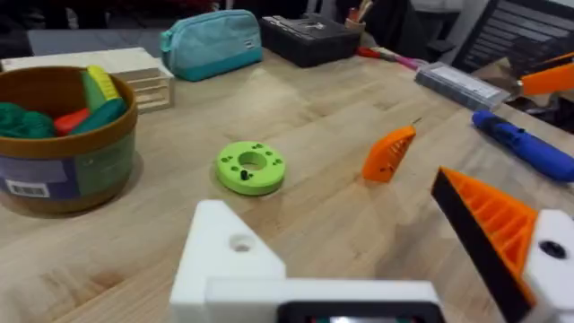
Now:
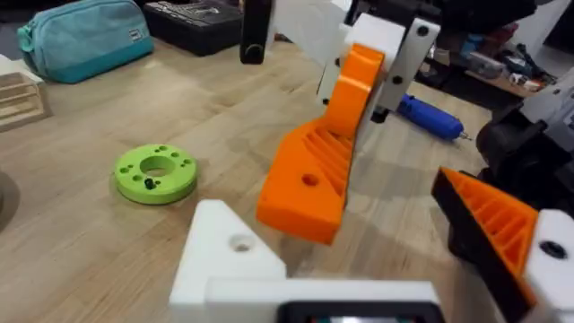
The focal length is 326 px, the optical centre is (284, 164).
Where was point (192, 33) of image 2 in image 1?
[298, 46]
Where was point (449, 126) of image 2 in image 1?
[565, 168]
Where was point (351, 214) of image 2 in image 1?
[432, 241]
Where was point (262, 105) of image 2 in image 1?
[354, 119]
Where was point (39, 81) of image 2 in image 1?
[171, 76]
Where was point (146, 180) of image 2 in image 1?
[242, 172]
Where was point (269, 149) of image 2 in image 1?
[355, 162]
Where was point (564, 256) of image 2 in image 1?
on the gripper
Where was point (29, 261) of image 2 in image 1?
[143, 221]
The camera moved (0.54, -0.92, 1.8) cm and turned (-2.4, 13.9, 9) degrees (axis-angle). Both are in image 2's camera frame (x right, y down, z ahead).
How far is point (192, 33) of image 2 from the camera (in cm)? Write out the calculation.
Same point in image 1: (298, 46)
Lens distortion: small
Corrected for the turn = (298, 46) rotated by (2.4, -13.9, -9) degrees = (197, 33)
Parallax in x = 197 − 192 = 5 px, too small to triangulate
Depth ≈ 66.9 cm
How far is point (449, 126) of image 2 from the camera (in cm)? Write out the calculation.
Same point in image 1: (565, 168)
Lens distortion: small
Corrected for the turn = (565, 168) rotated by (2.4, -13.9, -9) degrees = (447, 123)
Parallax in y = 123 − 126 = -3 px, too small to triangulate
Depth ≈ 61.9 cm
